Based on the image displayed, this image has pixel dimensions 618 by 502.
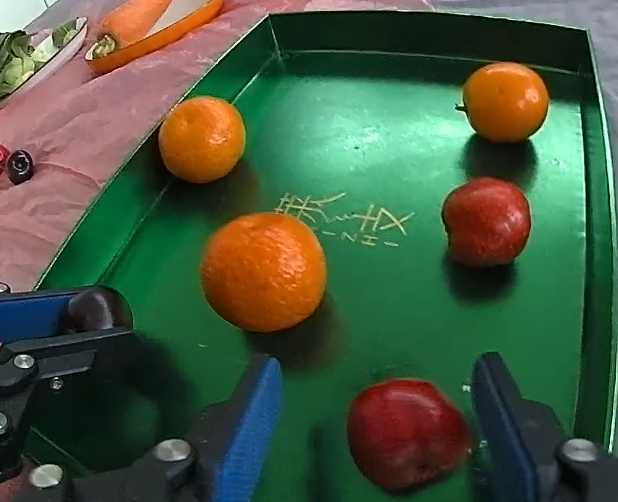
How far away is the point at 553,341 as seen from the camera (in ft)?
0.446

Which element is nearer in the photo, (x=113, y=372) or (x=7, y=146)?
(x=113, y=372)

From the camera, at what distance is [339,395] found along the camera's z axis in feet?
0.479

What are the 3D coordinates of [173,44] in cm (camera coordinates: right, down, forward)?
(-13.4, -19.3, 38.4)

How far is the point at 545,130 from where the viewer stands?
200mm

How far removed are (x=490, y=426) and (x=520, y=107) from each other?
0.145m

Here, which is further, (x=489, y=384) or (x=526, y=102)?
(x=526, y=102)

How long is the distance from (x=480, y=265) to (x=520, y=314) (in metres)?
0.023

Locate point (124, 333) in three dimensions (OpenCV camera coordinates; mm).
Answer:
(-66, 29, 148)

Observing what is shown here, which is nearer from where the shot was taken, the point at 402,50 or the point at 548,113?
the point at 548,113

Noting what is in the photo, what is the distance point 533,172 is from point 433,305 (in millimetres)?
84

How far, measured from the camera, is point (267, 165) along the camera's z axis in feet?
0.754

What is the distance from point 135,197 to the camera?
0.220 metres

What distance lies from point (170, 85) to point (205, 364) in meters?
0.233

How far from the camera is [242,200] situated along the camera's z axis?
21.7 cm

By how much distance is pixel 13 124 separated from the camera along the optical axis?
0.407 metres

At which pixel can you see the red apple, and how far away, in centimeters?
(408, 433), 11.0 centimeters

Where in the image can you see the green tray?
(598, 224)

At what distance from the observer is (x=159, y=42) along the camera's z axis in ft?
1.291
